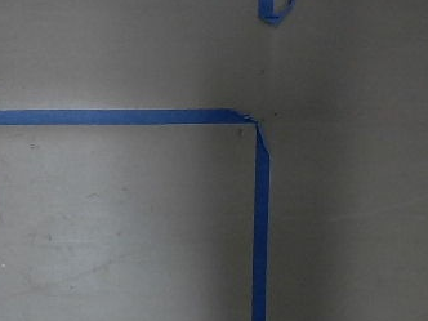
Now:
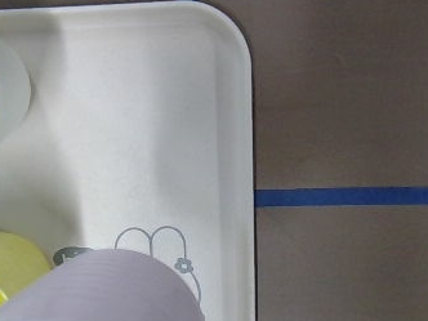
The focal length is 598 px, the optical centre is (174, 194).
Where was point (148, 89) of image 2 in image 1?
out of view
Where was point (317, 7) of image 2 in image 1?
out of view
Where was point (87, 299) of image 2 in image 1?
out of view
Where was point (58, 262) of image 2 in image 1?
out of view
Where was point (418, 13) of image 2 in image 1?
out of view
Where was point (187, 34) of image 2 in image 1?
out of view
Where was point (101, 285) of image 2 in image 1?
out of view
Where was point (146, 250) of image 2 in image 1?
out of view
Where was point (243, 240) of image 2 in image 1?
out of view
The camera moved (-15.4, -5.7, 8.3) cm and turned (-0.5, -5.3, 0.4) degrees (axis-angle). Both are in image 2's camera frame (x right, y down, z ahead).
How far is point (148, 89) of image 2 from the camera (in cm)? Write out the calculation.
Same point in image 1: out of view, so can't triangulate
Depth ≈ 32.6 cm
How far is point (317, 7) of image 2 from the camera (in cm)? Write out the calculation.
Same point in image 1: out of view, so can't triangulate
Depth ≈ 31.0 cm
